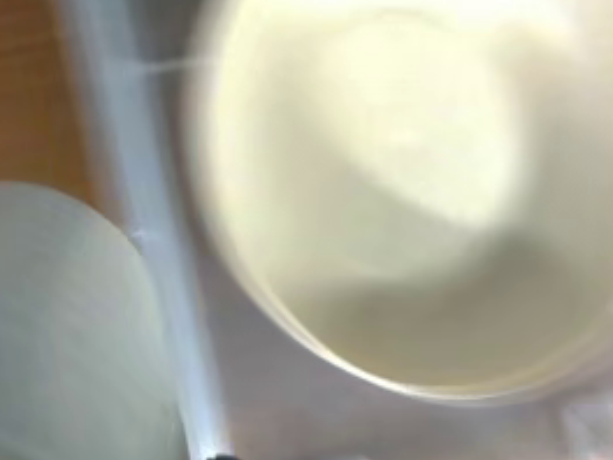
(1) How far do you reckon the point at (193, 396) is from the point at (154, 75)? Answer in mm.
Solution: approx 153 millimetres
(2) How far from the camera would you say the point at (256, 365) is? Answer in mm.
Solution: The camera is 363 millimetres from the point at (256, 365).
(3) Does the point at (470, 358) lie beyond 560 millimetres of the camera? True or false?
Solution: False.
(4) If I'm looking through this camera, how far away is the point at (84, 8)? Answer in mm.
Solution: Roughly 336 millimetres.
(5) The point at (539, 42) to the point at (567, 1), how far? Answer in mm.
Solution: I get 20 millimetres.
